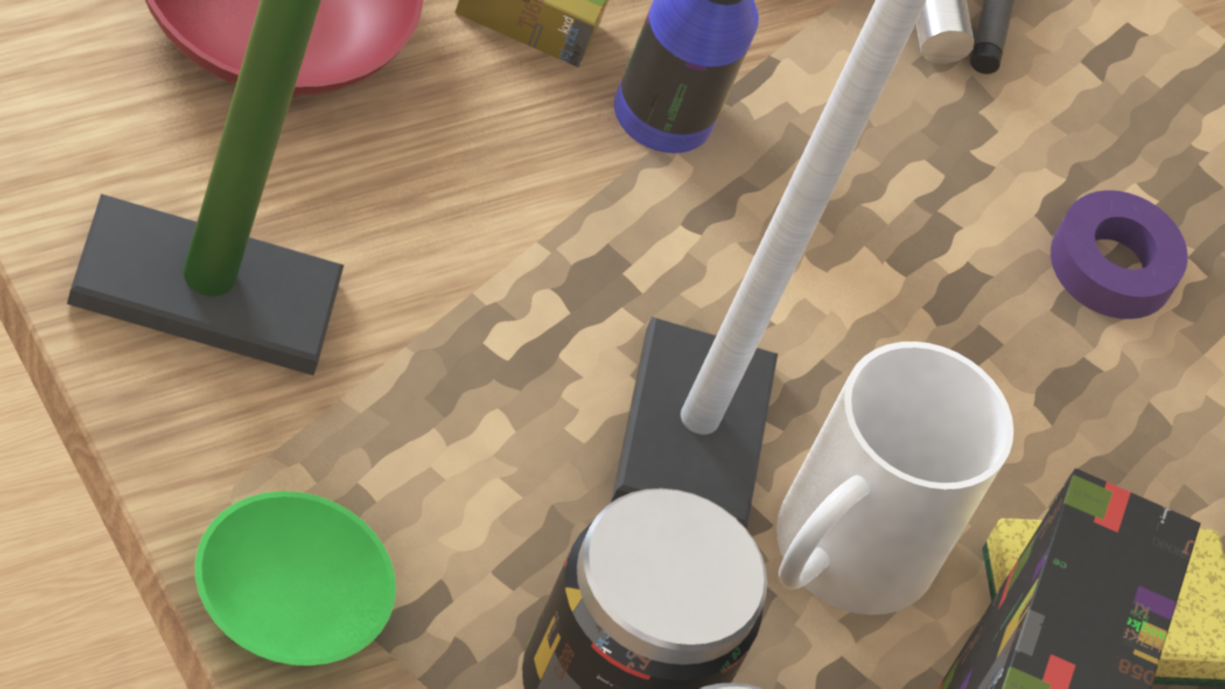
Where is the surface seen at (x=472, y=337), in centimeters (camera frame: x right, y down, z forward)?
(-6.5, -0.3, 187.3)

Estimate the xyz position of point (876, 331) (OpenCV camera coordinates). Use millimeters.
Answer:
(126, -6, 1936)

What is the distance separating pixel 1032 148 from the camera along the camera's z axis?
202.9 centimetres

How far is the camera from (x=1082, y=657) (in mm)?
1621

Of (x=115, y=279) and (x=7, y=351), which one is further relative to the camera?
(x=7, y=351)

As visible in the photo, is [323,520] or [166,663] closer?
[323,520]

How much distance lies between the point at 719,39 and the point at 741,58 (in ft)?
0.080

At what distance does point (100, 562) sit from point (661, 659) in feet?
2.846

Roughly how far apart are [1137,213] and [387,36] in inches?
14.91

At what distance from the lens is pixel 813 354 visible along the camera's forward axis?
6.293 feet

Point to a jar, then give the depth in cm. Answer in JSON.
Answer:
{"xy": [651, 599], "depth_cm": 168.8}

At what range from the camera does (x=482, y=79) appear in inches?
77.34

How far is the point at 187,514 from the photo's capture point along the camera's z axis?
1.779m

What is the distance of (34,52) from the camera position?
6.248 feet

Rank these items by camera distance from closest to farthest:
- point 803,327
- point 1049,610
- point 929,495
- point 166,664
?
point 1049,610 < point 929,495 < point 803,327 < point 166,664

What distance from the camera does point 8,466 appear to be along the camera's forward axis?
2.509 meters

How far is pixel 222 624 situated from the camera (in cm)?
172.9

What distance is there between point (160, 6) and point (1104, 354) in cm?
48.3
